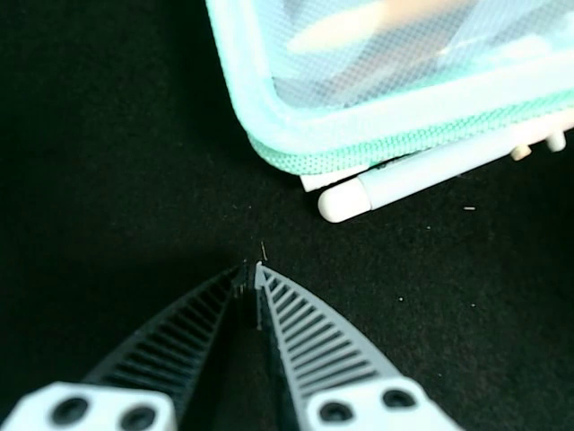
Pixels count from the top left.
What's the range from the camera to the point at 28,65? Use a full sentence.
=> The point at 28,65 has a depth from the camera of 17.1 centimetres.
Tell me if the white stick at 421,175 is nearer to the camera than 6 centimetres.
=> nope
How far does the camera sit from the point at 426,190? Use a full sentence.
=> The point at 426,190 sits 15.6 centimetres from the camera.
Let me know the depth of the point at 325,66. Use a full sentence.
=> From where the picture was taken, the point at 325,66 is about 15.1 centimetres away.
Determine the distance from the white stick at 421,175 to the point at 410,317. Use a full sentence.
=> The Euclidean distance from the white stick at 421,175 to the point at 410,317 measures 5.3 centimetres.
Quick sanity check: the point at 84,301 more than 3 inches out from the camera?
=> yep
